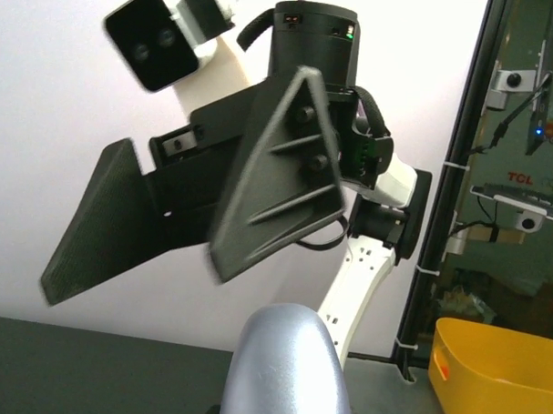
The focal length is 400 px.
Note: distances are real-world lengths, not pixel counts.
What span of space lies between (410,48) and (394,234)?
36.3 cm

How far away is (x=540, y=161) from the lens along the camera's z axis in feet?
8.48

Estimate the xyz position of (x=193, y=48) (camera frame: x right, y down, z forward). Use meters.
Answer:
(-0.040, -0.077, 0.194)

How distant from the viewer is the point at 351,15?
259 millimetres

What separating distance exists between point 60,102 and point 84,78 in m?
0.06

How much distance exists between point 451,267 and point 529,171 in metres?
0.84

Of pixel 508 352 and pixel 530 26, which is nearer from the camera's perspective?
pixel 508 352

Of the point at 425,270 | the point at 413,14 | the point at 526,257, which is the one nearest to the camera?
the point at 413,14

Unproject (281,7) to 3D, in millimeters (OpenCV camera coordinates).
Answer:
(3, -130, 259)

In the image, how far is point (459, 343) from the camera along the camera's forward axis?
764 mm

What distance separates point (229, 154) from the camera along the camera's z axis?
0.666 feet

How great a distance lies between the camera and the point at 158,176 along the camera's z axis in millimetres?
225

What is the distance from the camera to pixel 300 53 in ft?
0.84

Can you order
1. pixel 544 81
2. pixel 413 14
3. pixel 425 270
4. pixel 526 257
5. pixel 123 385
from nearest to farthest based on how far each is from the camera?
pixel 544 81 < pixel 123 385 < pixel 413 14 < pixel 425 270 < pixel 526 257

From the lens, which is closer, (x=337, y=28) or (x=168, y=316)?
(x=337, y=28)

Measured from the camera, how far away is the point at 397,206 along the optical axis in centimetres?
51.2

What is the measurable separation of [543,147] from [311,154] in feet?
9.79

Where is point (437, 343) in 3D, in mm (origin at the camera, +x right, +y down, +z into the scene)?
(295, 250, 712)

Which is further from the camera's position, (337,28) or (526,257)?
(526,257)

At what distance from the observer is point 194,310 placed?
30.51 inches

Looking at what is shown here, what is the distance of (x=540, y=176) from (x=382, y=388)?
253.5cm

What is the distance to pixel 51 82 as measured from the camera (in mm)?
686

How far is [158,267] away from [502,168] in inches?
100.67
